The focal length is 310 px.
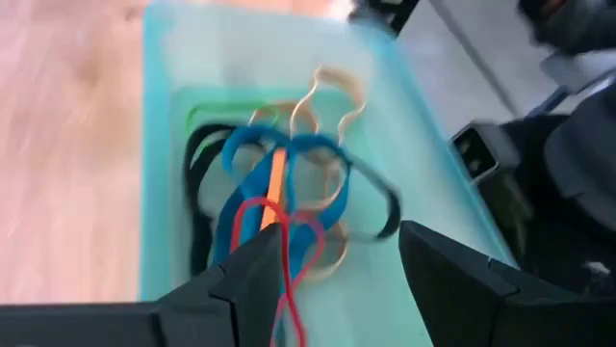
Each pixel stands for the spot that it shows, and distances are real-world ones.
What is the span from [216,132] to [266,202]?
64 mm

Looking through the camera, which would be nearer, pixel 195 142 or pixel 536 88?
pixel 195 142

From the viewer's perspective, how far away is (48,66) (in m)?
0.222

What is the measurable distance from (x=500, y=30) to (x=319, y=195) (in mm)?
2730

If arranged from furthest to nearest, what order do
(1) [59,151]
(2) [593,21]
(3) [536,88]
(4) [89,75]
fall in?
(3) [536,88]
(2) [593,21]
(4) [89,75]
(1) [59,151]

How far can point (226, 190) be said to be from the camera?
0.694 ft

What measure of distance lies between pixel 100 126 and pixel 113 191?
0.169 ft

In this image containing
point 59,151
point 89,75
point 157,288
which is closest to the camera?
point 157,288

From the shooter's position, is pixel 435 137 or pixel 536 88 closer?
pixel 435 137

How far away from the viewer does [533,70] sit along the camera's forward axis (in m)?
2.112

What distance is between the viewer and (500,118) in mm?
1705

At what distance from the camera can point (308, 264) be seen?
0.188 metres

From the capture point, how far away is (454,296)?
0.072 metres

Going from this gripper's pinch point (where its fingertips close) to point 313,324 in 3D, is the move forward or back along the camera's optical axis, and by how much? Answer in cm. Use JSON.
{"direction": "forward", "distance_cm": 7.5}

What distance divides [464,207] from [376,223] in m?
0.061

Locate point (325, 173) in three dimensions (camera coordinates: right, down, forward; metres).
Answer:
(0.011, -0.002, 0.223)

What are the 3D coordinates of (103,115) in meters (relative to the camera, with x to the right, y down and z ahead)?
(-0.144, -0.043, 0.215)

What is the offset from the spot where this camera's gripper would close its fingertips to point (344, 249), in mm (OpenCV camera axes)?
(12, 29, 99)

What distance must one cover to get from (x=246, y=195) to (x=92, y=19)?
0.216 m

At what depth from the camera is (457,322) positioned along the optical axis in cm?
7.2

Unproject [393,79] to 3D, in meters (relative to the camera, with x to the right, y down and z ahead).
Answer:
(0.068, -0.080, 0.256)

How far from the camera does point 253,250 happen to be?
82mm

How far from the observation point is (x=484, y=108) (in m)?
1.711

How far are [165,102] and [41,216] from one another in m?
0.107

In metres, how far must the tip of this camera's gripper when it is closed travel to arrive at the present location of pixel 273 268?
0.030

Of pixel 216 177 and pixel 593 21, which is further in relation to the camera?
pixel 593 21

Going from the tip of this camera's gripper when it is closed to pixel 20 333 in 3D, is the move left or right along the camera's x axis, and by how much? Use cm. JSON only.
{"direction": "left", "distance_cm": 4.3}
